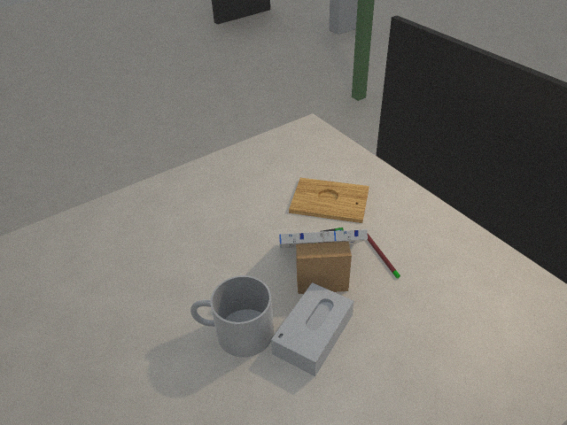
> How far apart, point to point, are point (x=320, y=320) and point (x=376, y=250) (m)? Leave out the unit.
0.207
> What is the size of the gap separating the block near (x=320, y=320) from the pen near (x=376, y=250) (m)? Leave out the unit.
0.113
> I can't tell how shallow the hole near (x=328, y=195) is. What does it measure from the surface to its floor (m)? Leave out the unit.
0.008
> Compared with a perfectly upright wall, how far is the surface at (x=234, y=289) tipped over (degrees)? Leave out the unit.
0
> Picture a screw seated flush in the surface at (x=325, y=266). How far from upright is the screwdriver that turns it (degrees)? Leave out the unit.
90
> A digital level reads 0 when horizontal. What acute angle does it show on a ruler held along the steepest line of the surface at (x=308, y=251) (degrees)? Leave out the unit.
0
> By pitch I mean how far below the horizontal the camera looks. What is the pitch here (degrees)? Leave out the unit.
42
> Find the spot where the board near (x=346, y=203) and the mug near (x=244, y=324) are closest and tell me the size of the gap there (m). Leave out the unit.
0.250
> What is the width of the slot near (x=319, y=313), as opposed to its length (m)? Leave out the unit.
0.024
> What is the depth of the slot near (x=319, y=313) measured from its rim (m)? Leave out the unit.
0.008
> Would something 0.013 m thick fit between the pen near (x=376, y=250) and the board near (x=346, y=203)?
Yes.
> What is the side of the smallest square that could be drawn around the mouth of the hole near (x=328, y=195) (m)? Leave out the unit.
0.042
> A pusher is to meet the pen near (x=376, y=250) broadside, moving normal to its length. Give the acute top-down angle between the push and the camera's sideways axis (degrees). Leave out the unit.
20
